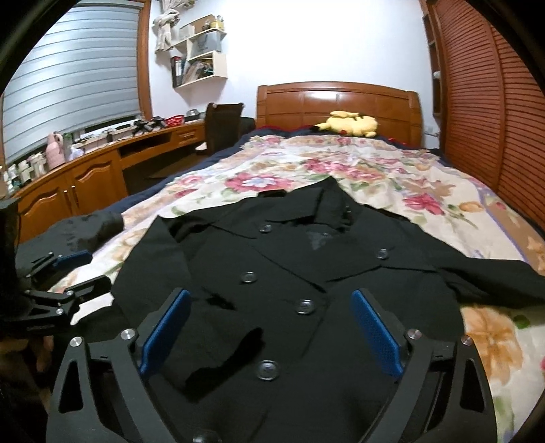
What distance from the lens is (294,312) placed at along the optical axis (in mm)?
199

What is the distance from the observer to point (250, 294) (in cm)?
22.9

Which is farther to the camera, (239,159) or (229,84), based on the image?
(229,84)

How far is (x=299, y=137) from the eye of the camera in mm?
1360

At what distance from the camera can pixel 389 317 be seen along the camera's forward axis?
80 millimetres

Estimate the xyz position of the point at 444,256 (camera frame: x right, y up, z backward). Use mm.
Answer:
(257, -37, -231)

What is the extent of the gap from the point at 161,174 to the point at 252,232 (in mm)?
1195

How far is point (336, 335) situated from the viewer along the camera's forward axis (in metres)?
0.17

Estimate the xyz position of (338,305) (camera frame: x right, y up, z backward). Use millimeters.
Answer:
(70, -77, -202)

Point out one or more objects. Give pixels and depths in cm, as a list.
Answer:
- headboard (337,103): 141.6 cm

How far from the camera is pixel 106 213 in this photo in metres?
0.40

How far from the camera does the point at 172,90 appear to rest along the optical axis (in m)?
1.60

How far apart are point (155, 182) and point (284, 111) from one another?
3.858ft

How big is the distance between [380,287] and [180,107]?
7.691 ft

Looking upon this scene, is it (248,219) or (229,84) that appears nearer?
(248,219)

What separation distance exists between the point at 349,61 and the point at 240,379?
2.03 m

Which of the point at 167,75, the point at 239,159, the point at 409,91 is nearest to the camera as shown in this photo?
the point at 239,159

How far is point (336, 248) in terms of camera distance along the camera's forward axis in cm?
28.3
